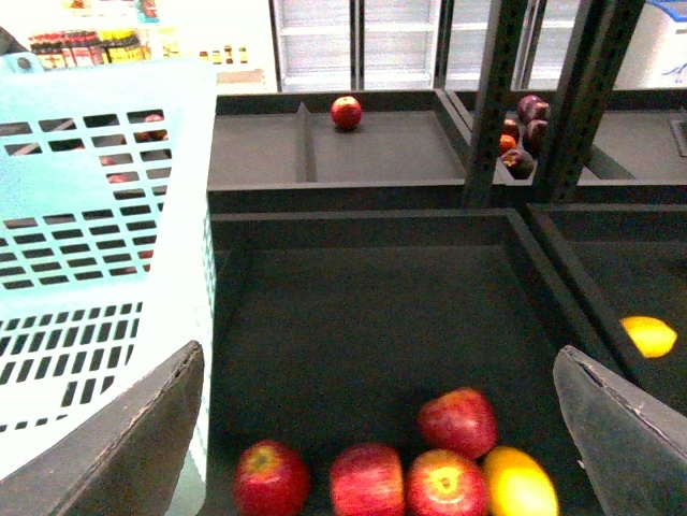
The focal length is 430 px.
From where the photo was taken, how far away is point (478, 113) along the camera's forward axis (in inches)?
29.99

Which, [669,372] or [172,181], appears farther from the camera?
[669,372]

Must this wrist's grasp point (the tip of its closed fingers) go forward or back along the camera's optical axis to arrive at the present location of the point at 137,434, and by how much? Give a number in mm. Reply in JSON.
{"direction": "back", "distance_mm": 28}

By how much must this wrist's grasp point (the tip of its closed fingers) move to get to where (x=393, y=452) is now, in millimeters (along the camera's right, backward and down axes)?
(44, -343, 174)

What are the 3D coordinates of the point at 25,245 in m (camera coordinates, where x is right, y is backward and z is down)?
(-0.269, -0.358, -0.015)

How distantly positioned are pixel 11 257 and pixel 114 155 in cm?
14.8

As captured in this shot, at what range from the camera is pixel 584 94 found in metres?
0.69

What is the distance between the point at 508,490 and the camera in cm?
40.6

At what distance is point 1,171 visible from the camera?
1.042 feet

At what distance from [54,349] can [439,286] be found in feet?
1.88

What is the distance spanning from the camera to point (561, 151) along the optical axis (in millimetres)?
766

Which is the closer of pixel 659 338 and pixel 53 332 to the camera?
pixel 53 332

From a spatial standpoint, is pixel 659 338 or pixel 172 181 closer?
pixel 172 181

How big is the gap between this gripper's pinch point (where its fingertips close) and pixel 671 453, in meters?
0.06

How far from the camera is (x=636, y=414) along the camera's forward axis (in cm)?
7.5

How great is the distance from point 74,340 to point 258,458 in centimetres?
19.9

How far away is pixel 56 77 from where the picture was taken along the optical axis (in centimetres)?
28.7

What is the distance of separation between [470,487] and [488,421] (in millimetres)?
88

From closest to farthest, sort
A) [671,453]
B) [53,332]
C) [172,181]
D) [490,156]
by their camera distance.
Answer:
[671,453] → [172,181] → [53,332] → [490,156]

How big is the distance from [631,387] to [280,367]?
47.5 centimetres

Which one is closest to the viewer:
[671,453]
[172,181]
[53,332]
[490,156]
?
[671,453]

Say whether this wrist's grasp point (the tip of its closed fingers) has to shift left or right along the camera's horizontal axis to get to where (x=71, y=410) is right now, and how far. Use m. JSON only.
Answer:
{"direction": "left", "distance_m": 0.218}

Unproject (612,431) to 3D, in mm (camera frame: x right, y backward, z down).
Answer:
(51, -80, 32)

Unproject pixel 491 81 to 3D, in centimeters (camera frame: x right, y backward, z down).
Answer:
(24.8, -71.4, -30.6)

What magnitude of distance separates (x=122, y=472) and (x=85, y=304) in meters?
0.38

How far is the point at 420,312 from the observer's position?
69.9 centimetres

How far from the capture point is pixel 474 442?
44.8 centimetres
